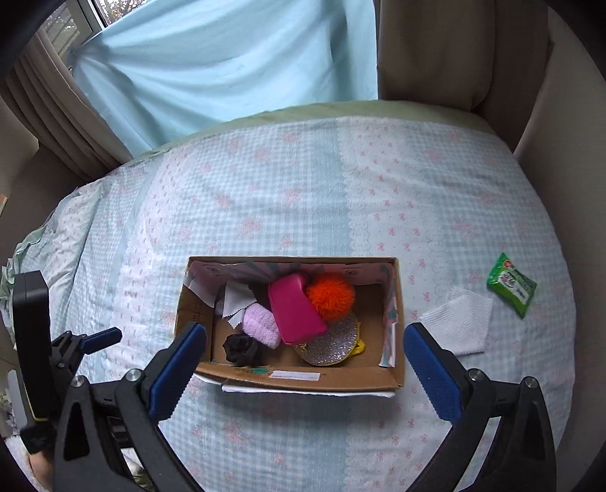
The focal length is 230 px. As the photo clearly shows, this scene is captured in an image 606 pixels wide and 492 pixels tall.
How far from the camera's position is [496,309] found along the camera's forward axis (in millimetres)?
294

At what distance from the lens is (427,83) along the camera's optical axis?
0.478 m

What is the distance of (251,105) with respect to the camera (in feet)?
2.585

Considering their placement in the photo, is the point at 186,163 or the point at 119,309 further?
the point at 186,163

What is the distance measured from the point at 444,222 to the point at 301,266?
0.285m

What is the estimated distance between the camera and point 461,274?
0.336 metres

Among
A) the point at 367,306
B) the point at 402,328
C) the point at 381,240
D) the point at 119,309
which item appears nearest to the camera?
the point at 402,328

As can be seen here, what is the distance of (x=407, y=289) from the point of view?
35.1 cm

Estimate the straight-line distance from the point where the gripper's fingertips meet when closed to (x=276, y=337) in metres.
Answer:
0.225

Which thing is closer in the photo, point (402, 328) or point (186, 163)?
point (402, 328)

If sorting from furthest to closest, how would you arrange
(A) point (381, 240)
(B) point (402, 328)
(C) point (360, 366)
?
(A) point (381, 240)
(C) point (360, 366)
(B) point (402, 328)

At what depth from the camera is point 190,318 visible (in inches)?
12.96

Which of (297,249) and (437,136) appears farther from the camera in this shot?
(437,136)

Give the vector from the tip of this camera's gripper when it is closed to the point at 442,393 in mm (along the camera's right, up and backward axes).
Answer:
(54, -17, 62)

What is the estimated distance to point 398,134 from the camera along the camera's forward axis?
481mm

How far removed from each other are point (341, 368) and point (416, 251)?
23.0 centimetres

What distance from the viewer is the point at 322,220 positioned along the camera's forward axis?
16.91 inches

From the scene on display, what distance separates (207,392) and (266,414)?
115 mm

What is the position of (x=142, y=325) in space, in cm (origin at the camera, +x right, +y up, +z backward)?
(-36.1, -15.3, -41.6)

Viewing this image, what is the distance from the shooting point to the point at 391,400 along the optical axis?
0.284m

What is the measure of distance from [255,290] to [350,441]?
302 millimetres

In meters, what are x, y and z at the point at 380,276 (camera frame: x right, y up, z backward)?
(0.113, -0.028, -0.328)

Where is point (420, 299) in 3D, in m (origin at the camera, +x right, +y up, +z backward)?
(0.191, -0.069, -0.339)

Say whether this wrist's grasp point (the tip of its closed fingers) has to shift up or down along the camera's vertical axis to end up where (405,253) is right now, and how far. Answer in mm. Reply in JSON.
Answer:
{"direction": "up", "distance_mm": 43}

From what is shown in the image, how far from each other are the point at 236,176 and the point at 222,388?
45.6 cm

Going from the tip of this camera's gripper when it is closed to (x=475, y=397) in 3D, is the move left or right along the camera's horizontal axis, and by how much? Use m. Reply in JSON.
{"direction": "right", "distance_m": 0.057}

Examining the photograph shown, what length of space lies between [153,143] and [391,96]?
1106 mm
